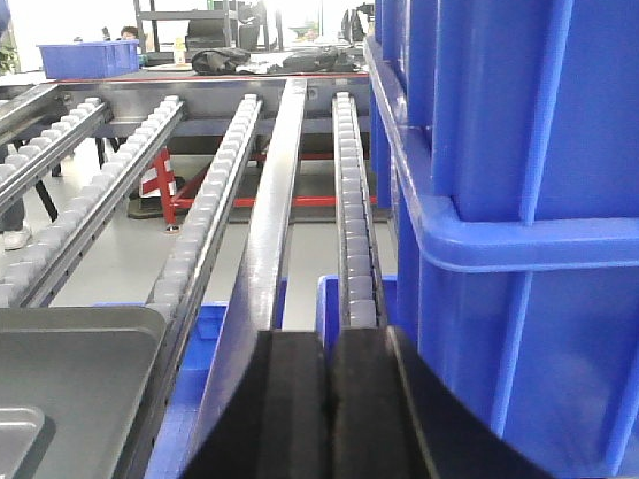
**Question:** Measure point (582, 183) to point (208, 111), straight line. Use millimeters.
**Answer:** About 984 mm.

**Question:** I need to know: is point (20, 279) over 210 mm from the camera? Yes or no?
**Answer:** yes

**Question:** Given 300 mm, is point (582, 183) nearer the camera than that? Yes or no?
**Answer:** yes

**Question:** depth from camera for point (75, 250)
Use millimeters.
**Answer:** Approximately 615 mm.

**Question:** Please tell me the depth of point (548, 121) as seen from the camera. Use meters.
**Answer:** 0.215 m from the camera.

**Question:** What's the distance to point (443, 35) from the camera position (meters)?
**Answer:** Around 0.226 m.

